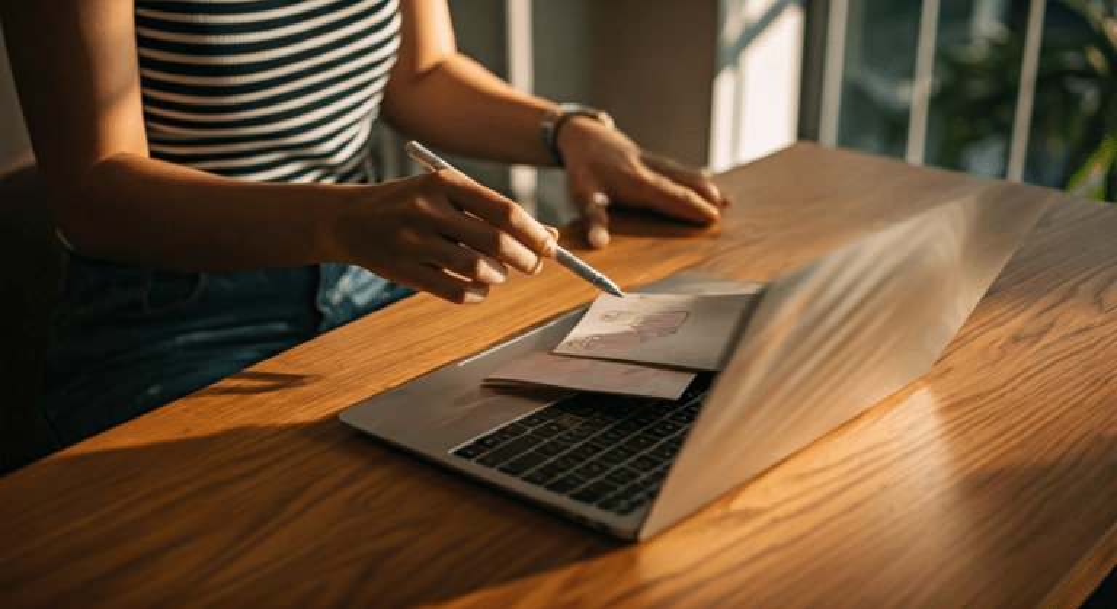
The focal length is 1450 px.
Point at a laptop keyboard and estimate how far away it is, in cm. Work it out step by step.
Pixel: (594, 445)
Edge pixels: (454, 454), (687, 430)
Span in pixels = √((687 - 454)² + (454 - 430)²) = 234 px
Actual span ≈ 12.9 cm
Distance = focal length · actual span / span in pixels = 1450 · 12.9 / 234 = 79.9 cm
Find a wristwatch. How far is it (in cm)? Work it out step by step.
Pixel: (560, 119)
Edge pixels: (543, 141), (595, 108)
Span in pixels = √((595 - 543)² + (141 - 108)²) = 62 px
Actual span ≈ 5.3 cm
Distance = focal length · actual span / span in pixels = 1450 · 5.3 / 62 = 124.0 cm
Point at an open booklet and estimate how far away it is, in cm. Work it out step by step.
Pixel: (637, 346)
Edge pixels: (486, 381), (757, 297)
Span in pixels = √((757 - 486)² + (381 - 297)²) = 284 px
Actual span ≈ 17.4 cm
Distance = focal length · actual span / span in pixels = 1450 · 17.4 / 284 = 88.8 cm
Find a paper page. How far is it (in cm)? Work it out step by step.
Pixel: (594, 375)
Edge pixels: (490, 374), (690, 382)
Span in pixels = √((690 - 490)² + (382 - 374)²) = 200 px
Actual span ≈ 11.8 cm
Distance = focal length · actual span / span in pixels = 1450 · 11.8 / 200 = 85.5 cm
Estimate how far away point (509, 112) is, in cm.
127.0
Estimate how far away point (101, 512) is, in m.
0.781
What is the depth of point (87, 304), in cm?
107.9
